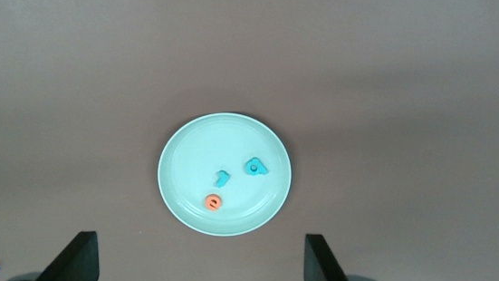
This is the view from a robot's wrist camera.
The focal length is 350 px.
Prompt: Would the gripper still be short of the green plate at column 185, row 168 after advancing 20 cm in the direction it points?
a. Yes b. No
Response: a.

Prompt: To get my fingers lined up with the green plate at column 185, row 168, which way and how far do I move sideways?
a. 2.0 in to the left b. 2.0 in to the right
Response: a.

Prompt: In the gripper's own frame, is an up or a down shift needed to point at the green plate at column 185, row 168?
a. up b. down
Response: b.

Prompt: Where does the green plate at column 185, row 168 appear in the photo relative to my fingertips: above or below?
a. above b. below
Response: a.

